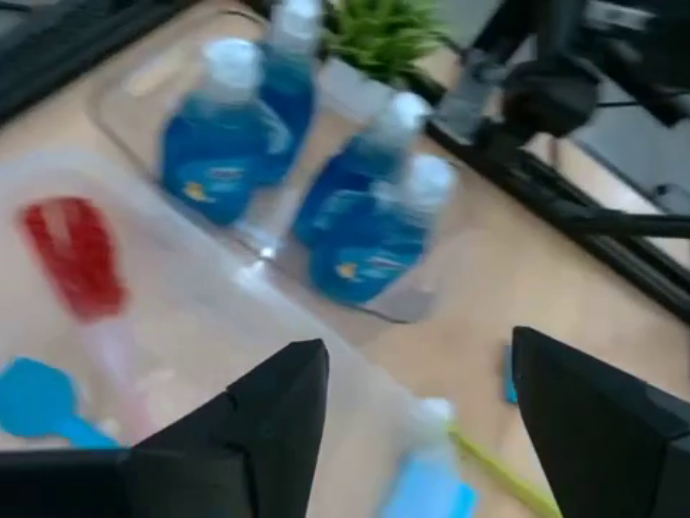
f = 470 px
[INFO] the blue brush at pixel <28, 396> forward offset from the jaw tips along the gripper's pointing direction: 5 in.
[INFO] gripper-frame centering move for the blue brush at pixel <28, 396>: Left by 8 in; down by 4 in.
